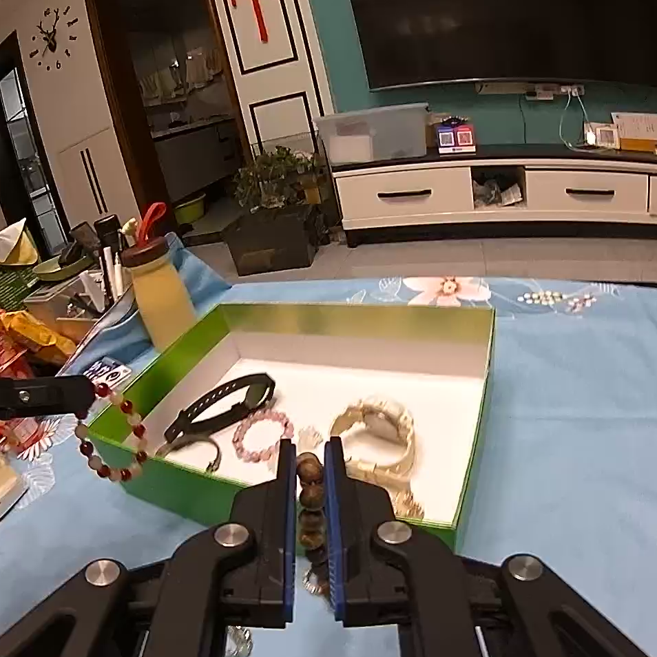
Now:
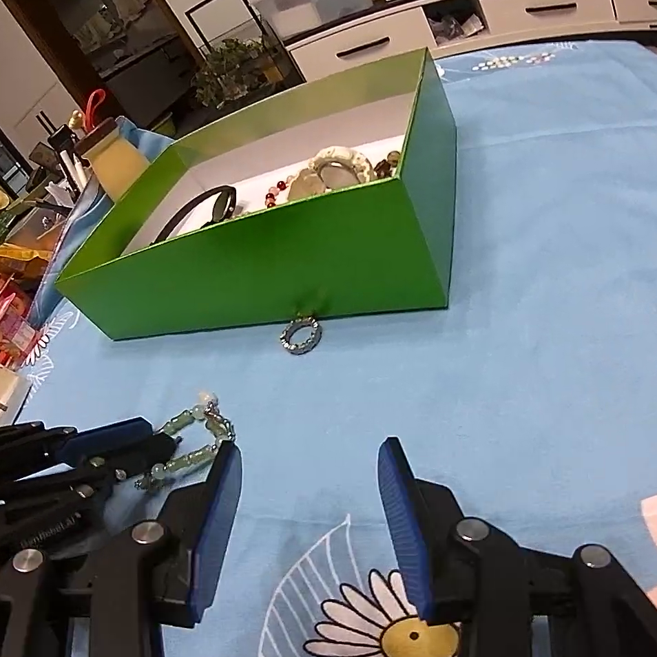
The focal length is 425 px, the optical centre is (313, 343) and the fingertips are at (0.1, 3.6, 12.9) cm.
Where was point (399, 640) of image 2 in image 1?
out of view
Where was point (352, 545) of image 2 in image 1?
out of view
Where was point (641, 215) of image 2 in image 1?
[627, 526]
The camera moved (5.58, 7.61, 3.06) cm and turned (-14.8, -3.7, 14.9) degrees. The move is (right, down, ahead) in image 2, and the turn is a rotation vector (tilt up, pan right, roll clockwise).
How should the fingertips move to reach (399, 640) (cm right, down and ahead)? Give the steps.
Match in image 1: out of view, so can't triangulate
Depth ≈ 11.4 cm
Right of the camera ≈ 2.9 cm
Down from the camera ≈ 9.9 cm
Offset = (right, down, depth) - fingertips = (2.9, 9.9, 11.4) - (0.1, 3.6, 12.9) = (2.8, 6.3, -1.5) cm
If I closed now, would that point be between the fingertips? no
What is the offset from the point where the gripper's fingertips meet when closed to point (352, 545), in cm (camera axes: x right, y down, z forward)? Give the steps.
Match in image 1: out of view, so can't triangulate
Depth ≈ 14.4 cm
Right of the camera ≈ 1.4 cm
Down from the camera ≈ 7.5 cm
Offset = (right, down, depth) - fingertips = (1.4, 7.5, 14.4) - (0.1, 3.6, 12.9) = (1.3, 3.9, 1.5) cm
If I closed now, would that point be between the fingertips? no
